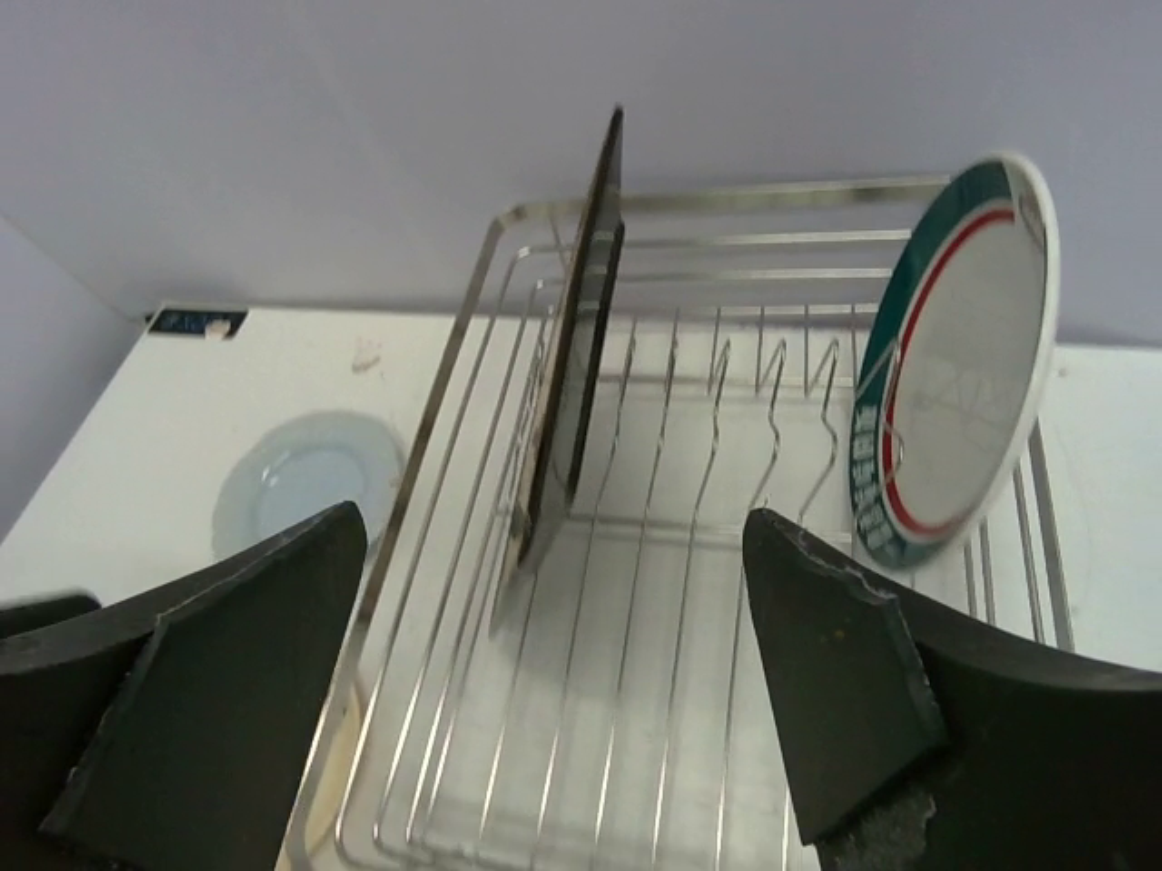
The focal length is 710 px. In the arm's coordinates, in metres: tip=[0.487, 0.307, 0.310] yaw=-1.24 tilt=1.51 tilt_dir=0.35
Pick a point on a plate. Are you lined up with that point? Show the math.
Plate: at (957, 354)
Where the gripper would land if lowered straight down: (704, 779)
Error right in the image ≈ 0.153 m
Error up in the image ≈ 0.165 m
Image right, in the arm's axes = (cos(yaw), sin(yaw)) = (cos(-1.24), sin(-1.24)) = (0.325, -0.946)
Image up, in the arm's axes = (-sin(yaw), cos(yaw)) = (0.946, 0.325)
Move = error right × image right + error up × image up = 0.153 × (0.325, -0.946) + 0.165 × (0.946, 0.325) = (0.206, -0.091) m
Goal = tip + move = (0.487, 0.307) + (0.206, -0.091) = (0.693, 0.216) m
Length of the move = √(0.206² + (-0.091)²) = 0.225 m
Lined up (within 0.02 m)? 0.225 ≥ 0.02, so no
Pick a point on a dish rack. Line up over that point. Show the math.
Dish rack: at (600, 733)
Where the gripper would land if lowered straight down: (704, 779)
Error right in the image ≈ -0.056 m
Error up in the image ≈ 0.025 m
Image right, in the arm's axes = (cos(yaw), sin(yaw)) = (cos(-1.24), sin(-1.24)) = (0.325, -0.946)
Image up, in the arm's axes = (-sin(yaw), cos(yaw)) = (0.946, 0.325)
Move = error right × image right + error up × image up = -0.056 × (0.325, -0.946) + 0.025 × (0.946, 0.325) = (0.005, 0.061) m
Goal = tip + move = (0.487, 0.307) + (0.005, 0.061) = (0.492, 0.368) m
Length of the move = √(0.005² + 0.061²) = 0.061 m
Lined up before the move (within 0.02 m)? 0.061 ≥ 0.02, so no
